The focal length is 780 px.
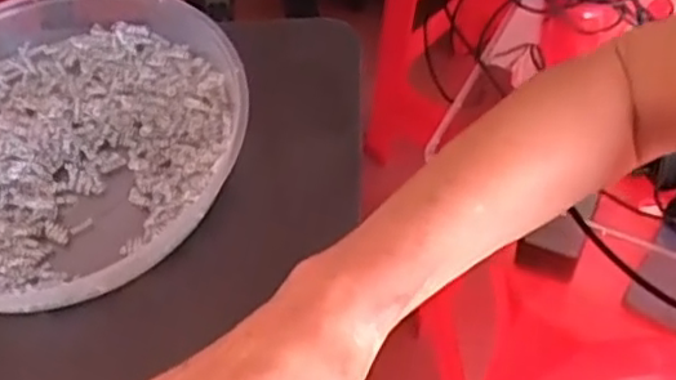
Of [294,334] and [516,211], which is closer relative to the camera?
[294,334]

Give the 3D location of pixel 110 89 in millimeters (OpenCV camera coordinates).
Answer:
(-144, -64, 487)

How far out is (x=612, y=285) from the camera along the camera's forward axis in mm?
704

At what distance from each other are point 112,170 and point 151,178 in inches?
1.02

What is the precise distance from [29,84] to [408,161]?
37.37 inches

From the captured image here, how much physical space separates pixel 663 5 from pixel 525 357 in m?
0.361

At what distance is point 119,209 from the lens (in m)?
0.442

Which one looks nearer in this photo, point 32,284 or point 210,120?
point 32,284

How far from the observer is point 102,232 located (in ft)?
1.424

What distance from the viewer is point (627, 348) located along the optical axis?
2.280ft

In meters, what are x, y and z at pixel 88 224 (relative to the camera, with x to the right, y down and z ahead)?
(-0.141, 0.020, 0.438)

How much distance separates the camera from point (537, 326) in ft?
2.343

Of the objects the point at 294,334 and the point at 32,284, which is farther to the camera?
the point at 32,284

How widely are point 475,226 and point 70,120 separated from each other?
27.4 cm

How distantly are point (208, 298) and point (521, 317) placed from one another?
1.261 ft

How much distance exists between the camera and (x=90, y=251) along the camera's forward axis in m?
0.426

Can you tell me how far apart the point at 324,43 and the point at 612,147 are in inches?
8.49

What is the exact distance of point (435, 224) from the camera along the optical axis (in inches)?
12.07

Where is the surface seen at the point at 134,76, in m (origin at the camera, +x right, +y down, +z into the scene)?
(-0.130, -0.073, 0.493)

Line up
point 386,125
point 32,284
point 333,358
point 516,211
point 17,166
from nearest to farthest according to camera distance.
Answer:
point 333,358 → point 516,211 → point 32,284 → point 17,166 → point 386,125

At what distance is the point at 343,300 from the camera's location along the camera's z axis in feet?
0.904

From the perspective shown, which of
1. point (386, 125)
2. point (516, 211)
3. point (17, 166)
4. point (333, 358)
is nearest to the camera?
point (333, 358)

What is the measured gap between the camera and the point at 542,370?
728 mm
